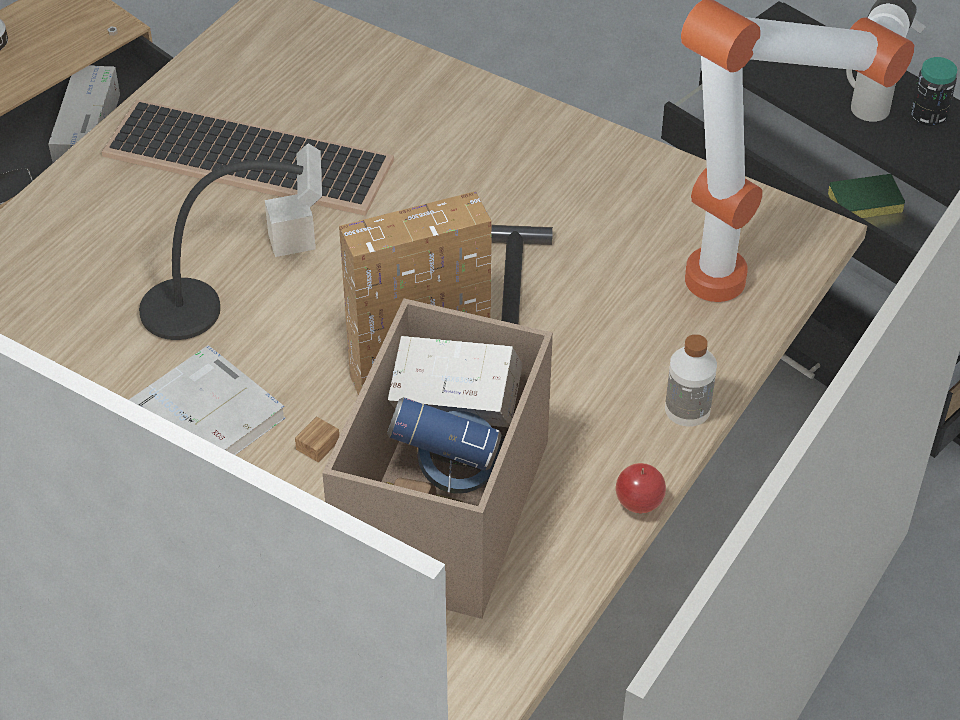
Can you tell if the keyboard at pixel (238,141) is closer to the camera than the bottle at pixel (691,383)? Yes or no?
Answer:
No.
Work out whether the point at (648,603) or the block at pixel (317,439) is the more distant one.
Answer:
The point at (648,603).
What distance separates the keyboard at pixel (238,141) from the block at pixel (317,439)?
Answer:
About 0.63 m.
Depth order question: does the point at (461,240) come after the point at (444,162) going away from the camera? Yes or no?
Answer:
No.
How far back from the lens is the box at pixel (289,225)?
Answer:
About 2.77 m.
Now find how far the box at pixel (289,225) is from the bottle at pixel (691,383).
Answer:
About 0.65 m.
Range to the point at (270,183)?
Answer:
About 2.90 m.
